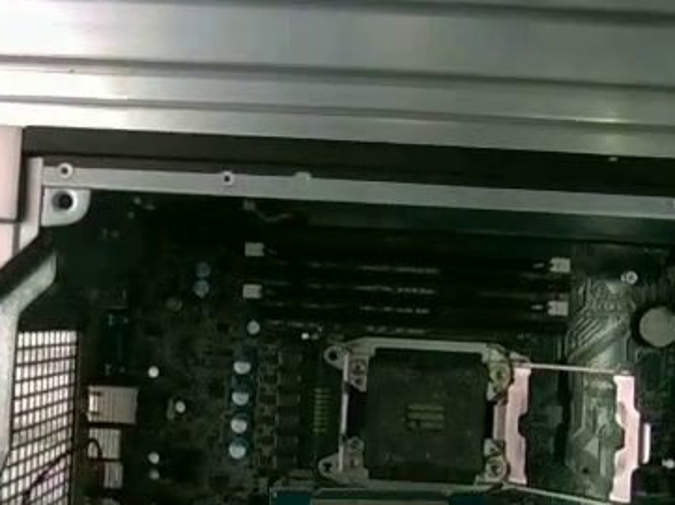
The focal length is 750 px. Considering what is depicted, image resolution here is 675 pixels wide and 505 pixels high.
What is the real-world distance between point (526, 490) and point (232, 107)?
24.7 centimetres

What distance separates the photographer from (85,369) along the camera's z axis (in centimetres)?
33.8

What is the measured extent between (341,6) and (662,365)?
251mm

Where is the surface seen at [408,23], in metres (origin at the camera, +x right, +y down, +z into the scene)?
(0.038, -0.123, 0.407)

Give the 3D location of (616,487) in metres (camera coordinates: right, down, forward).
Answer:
(0.124, 0.104, 0.323)

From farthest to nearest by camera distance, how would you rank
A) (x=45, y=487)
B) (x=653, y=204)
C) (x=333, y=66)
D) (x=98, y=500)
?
(x=333, y=66) > (x=98, y=500) > (x=45, y=487) > (x=653, y=204)

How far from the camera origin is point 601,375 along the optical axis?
1.189 feet

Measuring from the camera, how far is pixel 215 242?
1.199ft

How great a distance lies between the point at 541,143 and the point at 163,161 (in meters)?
0.24

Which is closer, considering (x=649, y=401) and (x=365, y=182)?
(x=365, y=182)

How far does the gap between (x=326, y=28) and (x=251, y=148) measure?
20.1cm

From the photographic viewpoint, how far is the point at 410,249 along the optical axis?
1.221ft

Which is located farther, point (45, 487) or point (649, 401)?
point (649, 401)

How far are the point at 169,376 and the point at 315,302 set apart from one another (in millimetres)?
82

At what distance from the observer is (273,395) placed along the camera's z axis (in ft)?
1.20

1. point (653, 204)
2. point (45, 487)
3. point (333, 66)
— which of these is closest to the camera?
point (653, 204)

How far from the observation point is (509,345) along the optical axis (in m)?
0.37

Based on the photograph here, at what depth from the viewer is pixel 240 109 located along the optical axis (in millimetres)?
403

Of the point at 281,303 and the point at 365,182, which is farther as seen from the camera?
the point at 281,303

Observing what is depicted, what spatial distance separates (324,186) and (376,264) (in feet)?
0.49

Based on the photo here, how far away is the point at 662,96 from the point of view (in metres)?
0.40

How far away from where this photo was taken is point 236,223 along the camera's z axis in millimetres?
358

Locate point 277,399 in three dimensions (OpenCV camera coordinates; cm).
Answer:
(-3.0, 7.3, 36.4)
